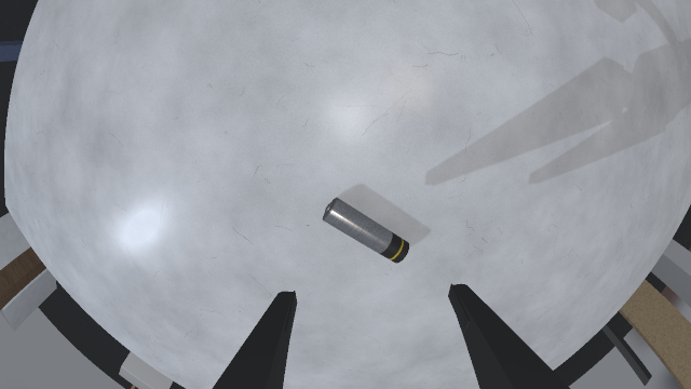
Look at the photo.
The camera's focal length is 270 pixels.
Camera distance of the battery at column 365, row 230?
13.8 cm
Camera distance of the point at column 96, row 49?
10.7 cm
Camera distance of the point at column 131, row 18?
10.3 cm
